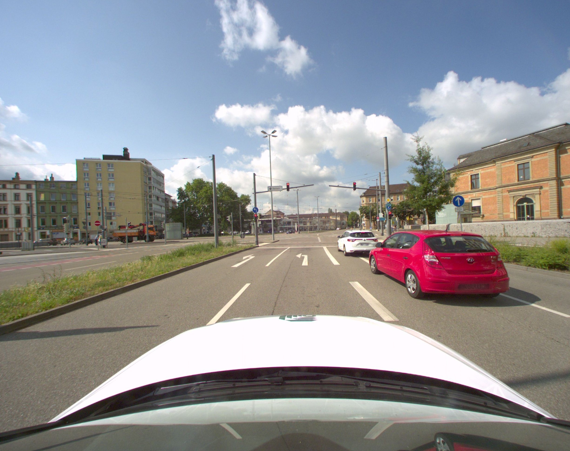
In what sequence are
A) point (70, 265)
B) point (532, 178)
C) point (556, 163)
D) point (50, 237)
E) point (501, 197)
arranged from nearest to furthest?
point (70, 265) < point (556, 163) < point (532, 178) < point (501, 197) < point (50, 237)

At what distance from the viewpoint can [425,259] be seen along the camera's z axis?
14.6 feet

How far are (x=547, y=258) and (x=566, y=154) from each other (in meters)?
35.3

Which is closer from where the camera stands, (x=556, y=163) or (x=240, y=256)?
(x=240, y=256)

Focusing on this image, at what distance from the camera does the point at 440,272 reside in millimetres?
4215

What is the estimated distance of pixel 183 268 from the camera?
28.4ft

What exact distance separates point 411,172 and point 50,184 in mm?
87132

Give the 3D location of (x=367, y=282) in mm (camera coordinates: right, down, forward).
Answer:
(2333, 1585, 6206)

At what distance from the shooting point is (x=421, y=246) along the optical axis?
4686 mm

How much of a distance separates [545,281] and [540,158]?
121ft

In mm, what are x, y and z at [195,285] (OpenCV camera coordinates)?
(-2467, 1640, 6346)

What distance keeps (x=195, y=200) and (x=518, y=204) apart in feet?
258

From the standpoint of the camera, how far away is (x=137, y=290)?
5.96 meters

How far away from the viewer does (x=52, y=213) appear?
6372cm

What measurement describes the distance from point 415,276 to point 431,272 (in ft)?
1.51

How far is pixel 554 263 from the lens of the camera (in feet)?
22.1

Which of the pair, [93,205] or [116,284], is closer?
[116,284]

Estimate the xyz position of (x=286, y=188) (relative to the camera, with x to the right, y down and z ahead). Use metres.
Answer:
(0.22, -3.69, 23.21)

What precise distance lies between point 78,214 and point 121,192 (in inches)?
478

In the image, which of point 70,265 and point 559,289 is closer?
point 559,289

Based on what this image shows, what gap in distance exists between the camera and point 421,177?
14385mm

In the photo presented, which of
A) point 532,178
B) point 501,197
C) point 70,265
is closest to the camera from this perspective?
point 70,265

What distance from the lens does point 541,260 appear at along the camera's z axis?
696cm
